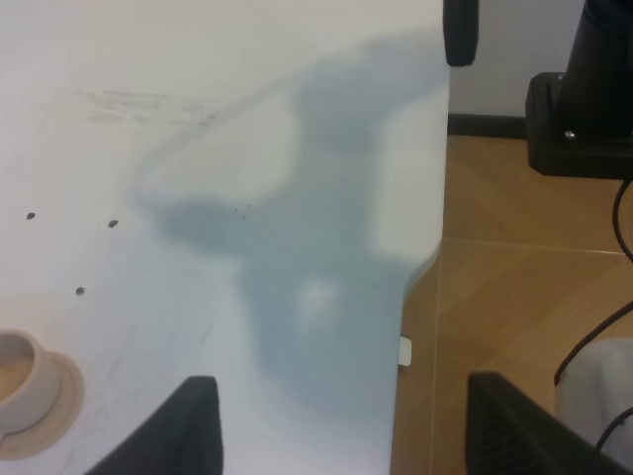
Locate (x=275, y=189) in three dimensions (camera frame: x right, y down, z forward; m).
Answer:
(-0.030, -0.034, 0.457)

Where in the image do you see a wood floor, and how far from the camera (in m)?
(514,298), 1.283 m

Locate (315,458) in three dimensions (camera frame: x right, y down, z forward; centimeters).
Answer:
(0.0, 12.6, 33.9)

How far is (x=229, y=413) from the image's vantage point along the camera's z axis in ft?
1.167

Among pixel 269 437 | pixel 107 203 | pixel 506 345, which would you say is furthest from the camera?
pixel 506 345

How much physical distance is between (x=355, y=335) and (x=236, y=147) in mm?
190

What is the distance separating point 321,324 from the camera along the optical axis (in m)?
0.388

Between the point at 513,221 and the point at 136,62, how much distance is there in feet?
3.492

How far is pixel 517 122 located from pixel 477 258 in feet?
1.301

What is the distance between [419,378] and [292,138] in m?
0.814

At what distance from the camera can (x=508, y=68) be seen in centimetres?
138.7

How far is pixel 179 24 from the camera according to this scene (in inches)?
23.01

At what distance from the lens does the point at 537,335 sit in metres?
1.228

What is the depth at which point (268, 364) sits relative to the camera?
1.222 ft

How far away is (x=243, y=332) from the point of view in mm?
386

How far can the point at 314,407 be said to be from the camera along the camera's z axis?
0.356 m

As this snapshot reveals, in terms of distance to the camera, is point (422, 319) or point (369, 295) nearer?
point (369, 295)
